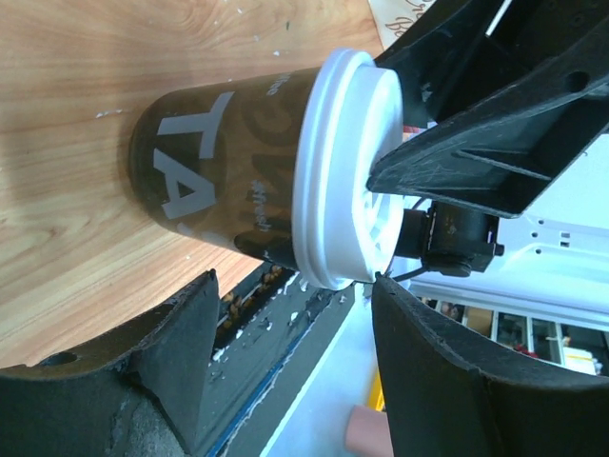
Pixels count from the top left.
Operator: What is the distance between the camera and the point at (83, 328)? Use a full sentence.
Robot: From where the picture was taken, the point at (83, 328) is about 6.5 in away.
Operator: Give me the depth of the point at (257, 30). Use a full sentence.
Robot: From the look of it, the point at (257, 30) is 9.9 in from the camera.
Operator: Along the viewing direction, how far away is the point at (295, 428)? Use a full sentence.
Robot: Measured from the camera, the point at (295, 428) is 15.1 in away.
